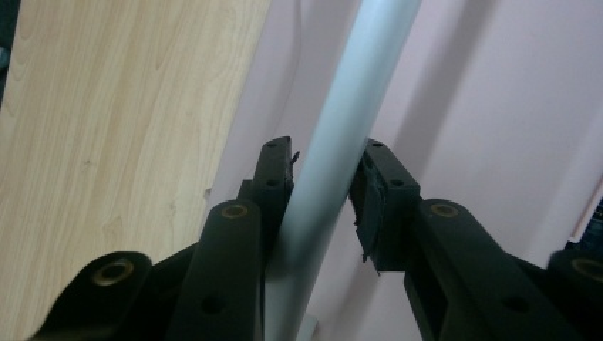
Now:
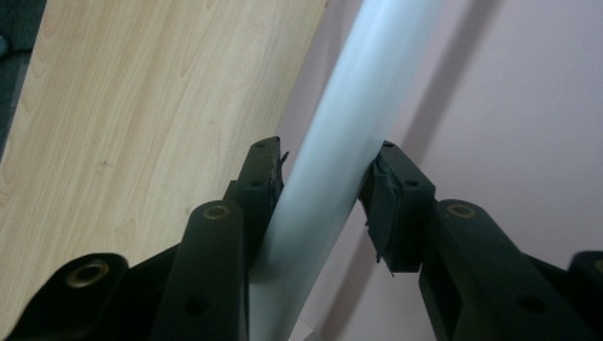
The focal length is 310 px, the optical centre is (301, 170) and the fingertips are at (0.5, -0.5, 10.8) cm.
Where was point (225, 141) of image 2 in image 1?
[204, 132]
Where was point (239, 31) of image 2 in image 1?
[211, 18]
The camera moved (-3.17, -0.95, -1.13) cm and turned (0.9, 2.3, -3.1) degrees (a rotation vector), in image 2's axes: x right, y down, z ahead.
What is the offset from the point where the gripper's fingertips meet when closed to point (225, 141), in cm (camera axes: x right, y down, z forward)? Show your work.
Match in image 1: (204, 132)
Lens distortion: small
With the camera's turn undone = (204, 132) rotated by (-0.9, -2.3, 3.1) degrees = (192, 131)
Parallax in x = 192 - 225 = -33 px
Pixels from centre = 192 - 301 = -109 px
Depth = (focal length × move right - pixels from centre × move ahead) / parallax = (310 × (-3.17) - (-109) × (-1.13)) / (-33) = (-982.7 - 123.17) / (-33) = -1105.87 / (-33) = 33.5 cm
Right of the camera = (x - centre x) × depth / focal length = (225 - 301) × 33.5 / 310 = -8.2 cm
Down from the camera = (y - centre y) × depth / focal length = (141 - 170) × 33.5 / 310 = -3.1 cm
From the fingertips = (right, down, depth) - fingertips = (-8.2, -3.1, 33.5) - (0.5, -0.5, 10.8) = (-8.7, -2.6, 22.7) cm
Between the fingers? no
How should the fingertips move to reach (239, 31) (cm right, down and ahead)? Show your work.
Match in image 1: (211, 18)
Lens distortion: small
With the camera's turn undone = (211, 18) rotated by (-0.9, -2.3, 3.1) degrees = (206, 17)
Parallax in x = 206 - 239 = -33 px
Pixels from centre = 206 - 301 = -95 px
Depth = (focal length × move right - pixels from centre × move ahead) / parallax = (310 × (-3.17) - (-95) × (-1.13)) / (-33) = (-982.7 - 107.35) / (-33) = -1090.05 / (-33) = 33.0 cm
Right of the camera = (x - centre x) × depth / focal length = (239 - 301) × 33.0 / 310 = -6.6 cm
Down from the camera = (y - centre y) × depth / focal length = (31 - 170) × 33.0 / 310 = -14.8 cm
From the fingertips = (right, down, depth) - fingertips = (-6.6, -14.8, 33.0) - (0.5, -0.5, 10.8) = (-7.1, -14.3, 22.2) cm
Between the fingers? no
